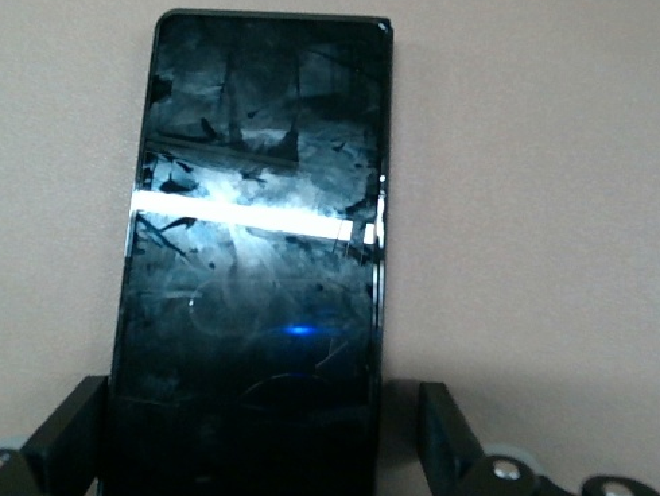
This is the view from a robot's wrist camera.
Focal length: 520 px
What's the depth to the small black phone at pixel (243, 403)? around 5.5in
